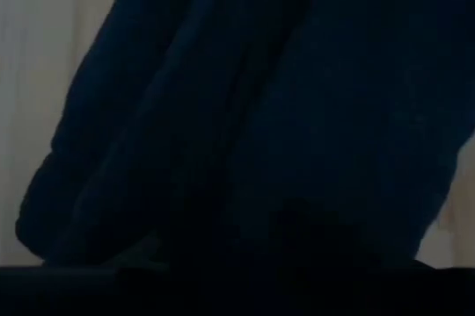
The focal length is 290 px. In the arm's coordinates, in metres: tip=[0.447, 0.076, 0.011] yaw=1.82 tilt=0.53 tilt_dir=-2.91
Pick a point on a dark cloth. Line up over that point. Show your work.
Dark cloth: pixel (296, 132)
Spot straight below the gripper: (253, 210)
Gap right in the picture ≈ 0.020 m
Gap up in the picture ≈ 0.033 m
Picture right, in the arm's axes = (cos(yaw), sin(yaw)) = (cos(1.82), sin(1.82)) = (-0.247, 0.969)
Picture up, in the arm's axes = (-sin(yaw), cos(yaw)) = (-0.969, -0.247)
Move = gap right × picture right + gap up × picture up = 0.020 × (-0.247, 0.969) + 0.033 × (-0.969, -0.247) = (-0.037, 0.011) m
Goal = tip + move = (0.447, 0.076) + (-0.037, 0.011) = (0.410, 0.087) m
Distance to move = √((-0.037)² + 0.011²) = 0.039 m
Lined up to begin with (within 0.02 m)? 0.039 ≥ 0.02, so no
